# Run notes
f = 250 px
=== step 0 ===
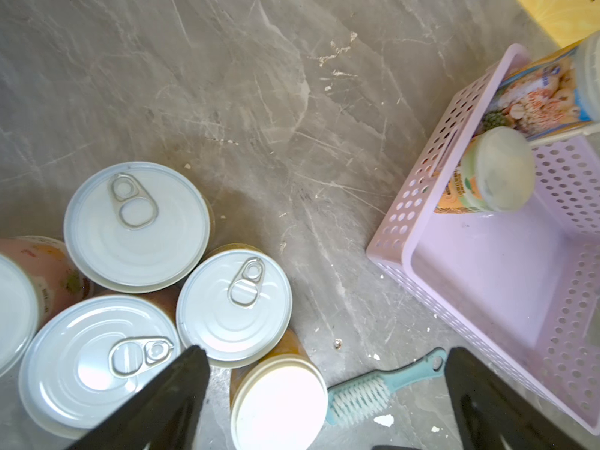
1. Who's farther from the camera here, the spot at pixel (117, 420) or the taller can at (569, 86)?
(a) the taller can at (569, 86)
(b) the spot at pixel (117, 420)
a
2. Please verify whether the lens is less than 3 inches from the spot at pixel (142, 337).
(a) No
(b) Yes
a
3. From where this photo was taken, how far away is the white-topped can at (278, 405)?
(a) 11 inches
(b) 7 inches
b
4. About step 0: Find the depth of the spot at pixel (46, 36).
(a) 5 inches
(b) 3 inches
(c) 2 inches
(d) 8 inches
d
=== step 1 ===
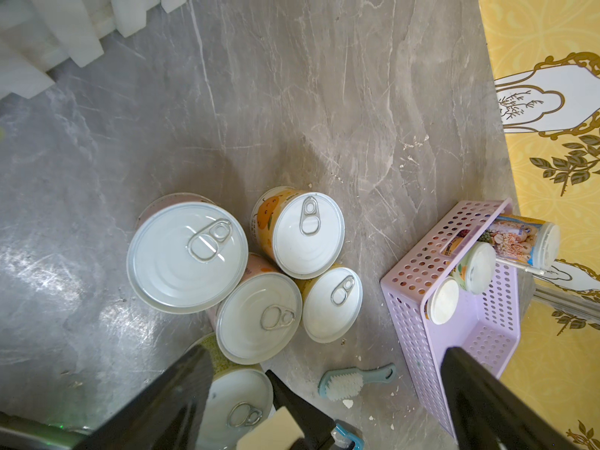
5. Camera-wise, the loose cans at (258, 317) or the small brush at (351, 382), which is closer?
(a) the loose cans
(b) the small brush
a
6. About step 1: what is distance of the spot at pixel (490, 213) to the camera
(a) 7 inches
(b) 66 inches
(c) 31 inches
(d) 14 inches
d
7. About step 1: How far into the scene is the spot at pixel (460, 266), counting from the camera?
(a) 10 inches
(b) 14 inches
b
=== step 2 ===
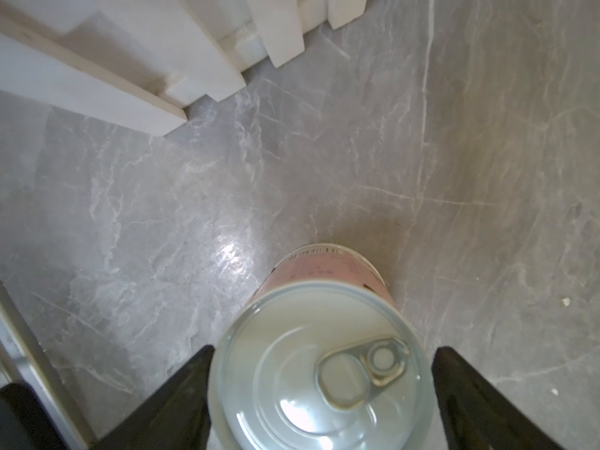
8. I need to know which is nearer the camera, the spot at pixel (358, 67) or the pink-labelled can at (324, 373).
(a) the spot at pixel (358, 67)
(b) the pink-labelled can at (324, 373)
b
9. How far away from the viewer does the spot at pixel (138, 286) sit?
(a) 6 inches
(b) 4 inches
a
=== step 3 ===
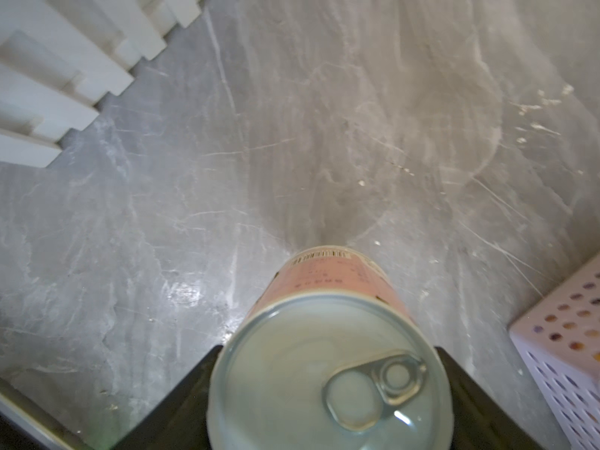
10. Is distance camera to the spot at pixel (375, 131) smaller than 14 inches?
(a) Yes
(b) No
a
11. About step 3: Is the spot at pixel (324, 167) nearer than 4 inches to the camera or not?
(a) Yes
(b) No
b
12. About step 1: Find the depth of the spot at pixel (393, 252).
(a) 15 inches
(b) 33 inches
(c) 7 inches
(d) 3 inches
a
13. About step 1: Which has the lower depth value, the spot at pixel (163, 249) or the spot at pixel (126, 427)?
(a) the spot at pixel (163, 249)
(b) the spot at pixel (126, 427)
b
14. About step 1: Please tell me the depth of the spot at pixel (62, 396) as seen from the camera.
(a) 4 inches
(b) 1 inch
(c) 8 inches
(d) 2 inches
c
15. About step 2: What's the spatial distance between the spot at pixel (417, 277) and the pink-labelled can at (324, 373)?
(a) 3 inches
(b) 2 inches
a
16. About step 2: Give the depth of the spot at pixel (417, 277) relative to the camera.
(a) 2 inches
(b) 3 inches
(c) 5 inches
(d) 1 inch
c
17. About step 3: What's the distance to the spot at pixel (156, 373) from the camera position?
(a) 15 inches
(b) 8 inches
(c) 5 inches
b
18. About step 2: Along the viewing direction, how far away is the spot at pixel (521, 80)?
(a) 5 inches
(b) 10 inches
a
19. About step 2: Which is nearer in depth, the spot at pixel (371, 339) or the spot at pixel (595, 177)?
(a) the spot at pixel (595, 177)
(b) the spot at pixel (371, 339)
b
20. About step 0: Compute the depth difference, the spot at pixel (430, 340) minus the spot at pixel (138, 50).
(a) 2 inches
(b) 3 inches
b
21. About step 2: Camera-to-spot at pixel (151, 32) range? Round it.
3 inches
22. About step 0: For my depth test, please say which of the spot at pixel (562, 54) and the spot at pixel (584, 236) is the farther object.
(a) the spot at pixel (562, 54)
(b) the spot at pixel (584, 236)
b
